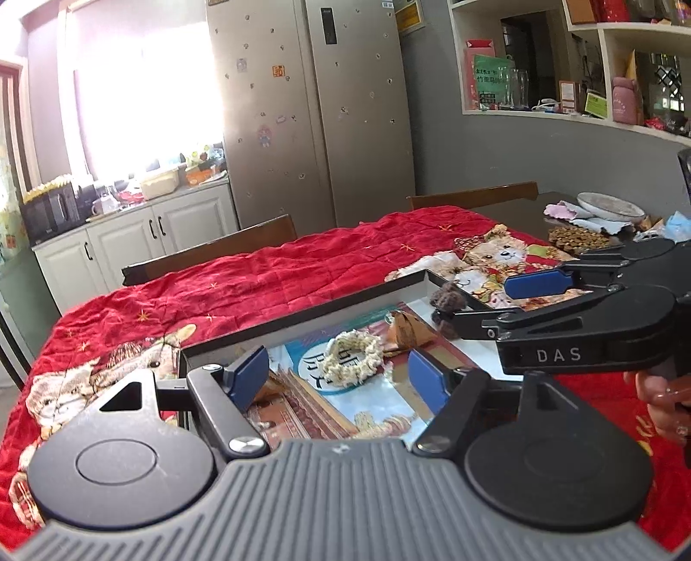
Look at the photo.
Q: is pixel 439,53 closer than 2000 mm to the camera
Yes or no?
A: yes
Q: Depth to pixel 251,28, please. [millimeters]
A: 1060 mm
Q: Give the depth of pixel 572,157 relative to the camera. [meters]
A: 0.809 m
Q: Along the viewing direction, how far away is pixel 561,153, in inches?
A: 33.4 in
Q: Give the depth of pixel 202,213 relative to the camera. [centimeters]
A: 165.1 cm
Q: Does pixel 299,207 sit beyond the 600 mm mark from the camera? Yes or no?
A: yes
